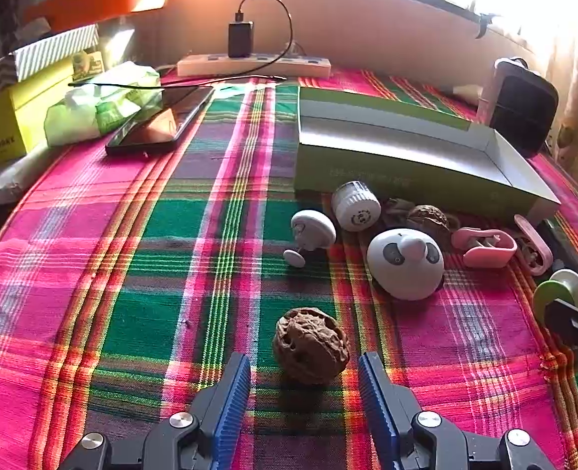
Tell me if the surface at (x=426, y=436) is beyond 3 cm from the camera. Reply YES or NO.
YES.
Now determine: the surface at (x=488, y=201) or the surface at (x=309, y=103), which is farther from the camera?
The surface at (x=309, y=103).
which one closer to camera, the surface at (x=408, y=65) or the surface at (x=241, y=436)?
The surface at (x=241, y=436).
How far away does the surface at (x=156, y=300) sit from the point where this was shot? Answer in centimeters.
14.3 cm.
What's the camera's distance to the surface at (x=427, y=99)? Answer in centimeters.
48.3 cm.
How far is the surface at (x=408, y=65) located from the surface at (x=427, y=99)? Answer in centimeters.
14.5 cm.
